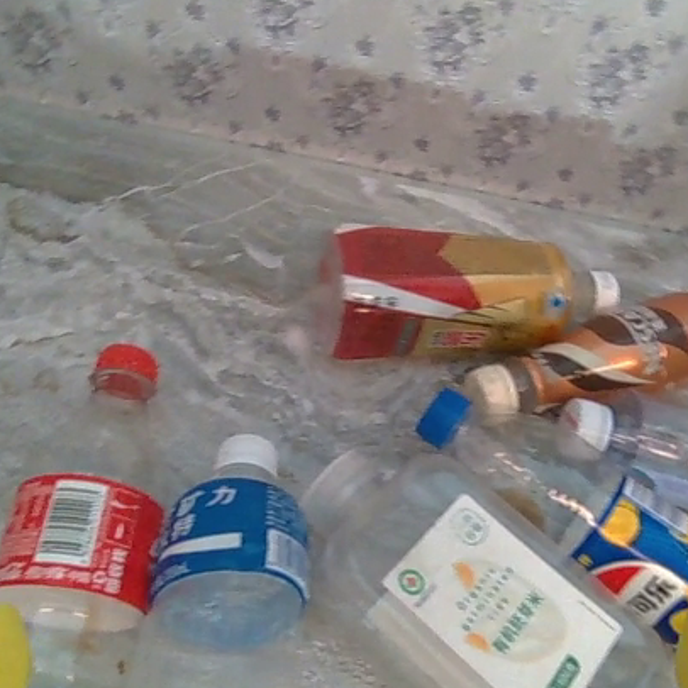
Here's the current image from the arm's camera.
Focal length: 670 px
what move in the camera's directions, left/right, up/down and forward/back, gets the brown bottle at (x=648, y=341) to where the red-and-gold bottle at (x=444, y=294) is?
Left by 116 millimeters, up by 24 millimeters, back by 13 millimeters

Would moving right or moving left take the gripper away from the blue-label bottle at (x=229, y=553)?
Right

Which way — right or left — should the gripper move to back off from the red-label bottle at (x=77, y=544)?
Right

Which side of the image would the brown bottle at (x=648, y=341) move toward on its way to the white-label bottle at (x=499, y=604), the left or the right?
Left

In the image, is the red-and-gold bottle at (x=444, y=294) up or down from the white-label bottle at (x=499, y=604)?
Up

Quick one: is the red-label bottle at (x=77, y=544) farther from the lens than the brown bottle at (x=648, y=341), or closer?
Closer

